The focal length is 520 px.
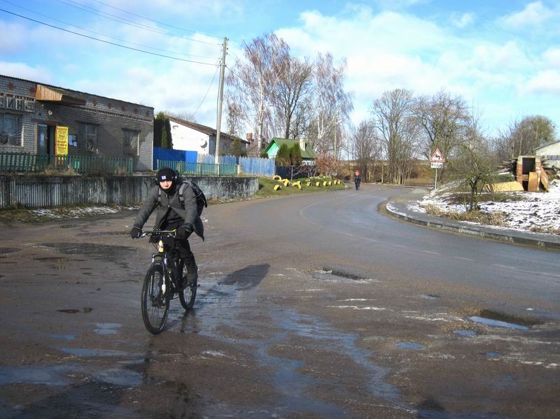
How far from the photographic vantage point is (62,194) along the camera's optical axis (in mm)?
18167

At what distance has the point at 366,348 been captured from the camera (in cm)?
511

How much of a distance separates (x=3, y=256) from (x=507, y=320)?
337 inches

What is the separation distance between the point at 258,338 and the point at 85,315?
2.10 m

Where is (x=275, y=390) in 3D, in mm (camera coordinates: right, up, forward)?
(-38, -1418, 4039)

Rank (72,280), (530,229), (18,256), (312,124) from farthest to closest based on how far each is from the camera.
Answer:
1. (312,124)
2. (530,229)
3. (18,256)
4. (72,280)

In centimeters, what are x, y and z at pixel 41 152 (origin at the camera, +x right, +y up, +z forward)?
(-1267, 306, 2749)

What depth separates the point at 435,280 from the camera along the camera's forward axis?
865cm

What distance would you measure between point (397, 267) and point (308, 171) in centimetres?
4646

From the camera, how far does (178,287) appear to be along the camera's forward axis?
5.96 meters

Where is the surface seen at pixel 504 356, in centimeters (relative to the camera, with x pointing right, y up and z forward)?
(213, -140, 492)

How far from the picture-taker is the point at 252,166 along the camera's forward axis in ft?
161

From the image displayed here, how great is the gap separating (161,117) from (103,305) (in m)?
41.2

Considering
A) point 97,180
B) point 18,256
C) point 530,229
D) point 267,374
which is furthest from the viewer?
point 97,180

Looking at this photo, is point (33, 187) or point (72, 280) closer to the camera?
point (72, 280)

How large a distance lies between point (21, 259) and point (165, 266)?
499 centimetres

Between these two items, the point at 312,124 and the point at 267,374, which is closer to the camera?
the point at 267,374

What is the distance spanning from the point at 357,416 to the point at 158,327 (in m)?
2.58

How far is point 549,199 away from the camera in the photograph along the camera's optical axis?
71.2 ft

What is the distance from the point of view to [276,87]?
60.1 m

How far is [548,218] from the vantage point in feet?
57.0

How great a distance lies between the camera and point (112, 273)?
8.46 meters

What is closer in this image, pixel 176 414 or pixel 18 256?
pixel 176 414
